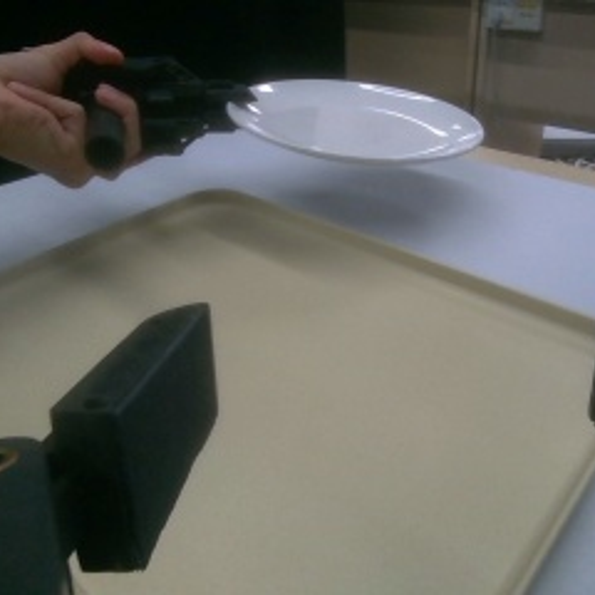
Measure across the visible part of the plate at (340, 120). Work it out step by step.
Actual size ≈ 21.0 cm
Edge pixels: (229, 107), (482, 136)
Size in pixels = sqrt((482 - 229)^2 + (136 - 107)^2) = 255 px
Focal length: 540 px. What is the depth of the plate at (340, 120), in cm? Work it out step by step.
Depth = focal length * actual size / size in pixels = 540 * 21.0 / 255 = 44.5 cm
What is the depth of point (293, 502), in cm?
24.6
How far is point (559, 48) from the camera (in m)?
1.536
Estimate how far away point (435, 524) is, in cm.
23.5
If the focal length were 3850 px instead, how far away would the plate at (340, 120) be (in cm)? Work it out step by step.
Depth = focal length * actual size / size in pixels = 3850 * 21.0 / 255 = 317.1 cm
